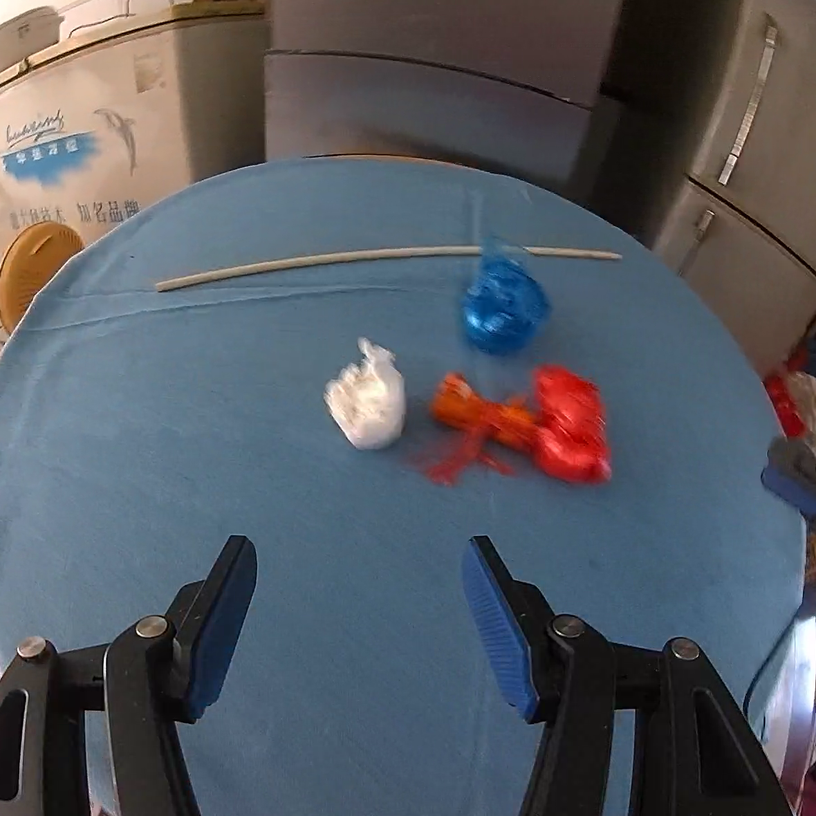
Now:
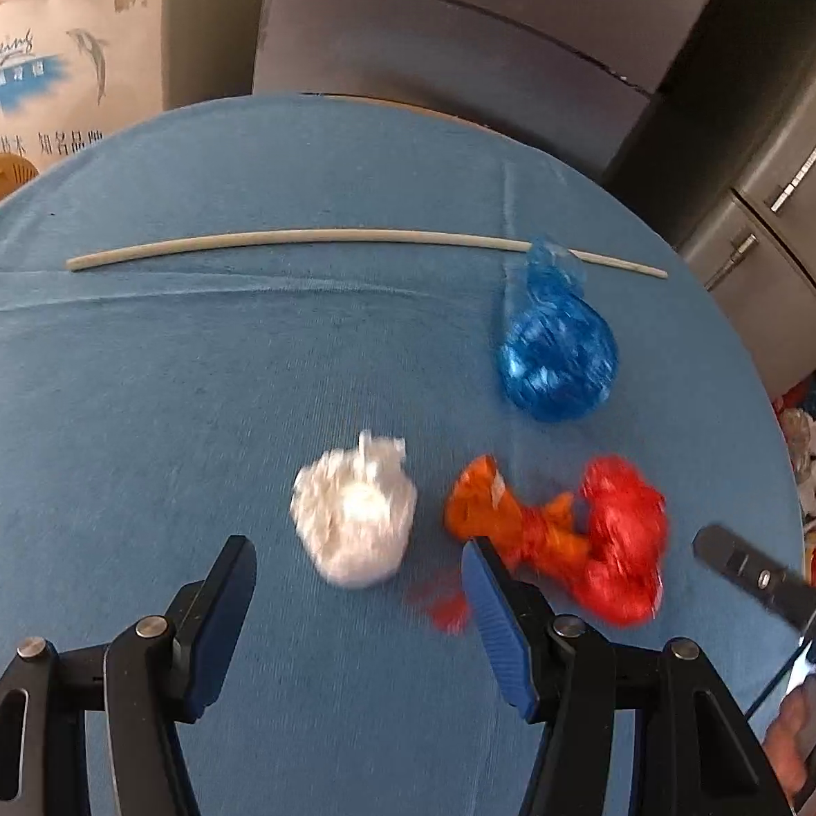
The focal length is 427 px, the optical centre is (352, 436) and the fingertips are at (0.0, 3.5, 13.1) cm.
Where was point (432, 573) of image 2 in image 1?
[425, 447]
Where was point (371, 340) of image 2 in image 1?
[372, 318]
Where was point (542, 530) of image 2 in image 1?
[500, 413]
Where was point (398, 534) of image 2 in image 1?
[395, 404]
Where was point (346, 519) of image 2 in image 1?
[361, 402]
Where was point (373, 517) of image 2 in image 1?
[377, 394]
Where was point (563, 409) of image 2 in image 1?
[508, 339]
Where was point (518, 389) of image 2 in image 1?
[477, 333]
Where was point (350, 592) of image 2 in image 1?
[367, 452]
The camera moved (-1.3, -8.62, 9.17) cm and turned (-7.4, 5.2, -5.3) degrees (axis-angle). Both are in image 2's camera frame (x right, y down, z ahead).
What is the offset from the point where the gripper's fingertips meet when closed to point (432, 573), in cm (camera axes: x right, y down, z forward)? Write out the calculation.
In image 1: (425, 447)
Lens distortion: small
Corrected for the turn = (425, 447) rotated by (7.4, -5.2, 5.3) degrees = (387, 397)
Shift in y = 397 - 573 = -176 px
Pixels from centre = 397 - 436 = -39 px
Depth = (focal length * move down - pixels from centre * move ahead) / shift = (427 * (-8.62) - (-39) * 9.17) / (-176) = (-3680.74 - (-357.63)) / (-176) = -3323.11 / (-176) = 18.9 cm
Right of the camera ≈ 3.7 cm
Down from the camera ≈ 6.4 cm
From the fingertips = (right, down, depth) - fingertips = (3.7, 6.4, 18.9) - (0.0, 3.5, 13.1) = (3.7, 2.9, 5.8) cm
Between the fingers? no
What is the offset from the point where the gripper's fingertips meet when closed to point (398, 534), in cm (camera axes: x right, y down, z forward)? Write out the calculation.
In image 1: (395, 404)
Lens distortion: small
Corrected for the turn = (395, 404) rotated by (7.4, -5.2, 5.3) degrees = (362, 350)
Shift in y = 350 - 534 = -184 px
Pixels from centre = 350 - 436 = -86 px
Depth = (focal length * move down - pixels from centre * move ahead) / shift = (427 * (-8.62) - (-86) * 9.17) / (-184) = (-3680.74 - (-788.62)) / (-184) = -2892.12 / (-184) = 15.7 cm
Right of the camera = (x - centre x) * depth / focal length = (398 - 352) * 15.7 / 427 = 1.7 cm
Down from the camera = (y - centre y) * depth / focal length = (534 - 436) * 15.7 / 427 = 3.6 cm
From the fingertips = (right, down, depth) - fingertips = (1.7, 3.6, 15.7) - (0.0, 3.5, 13.1) = (1.7, 0.1, 2.6) cm
Between the fingers? no
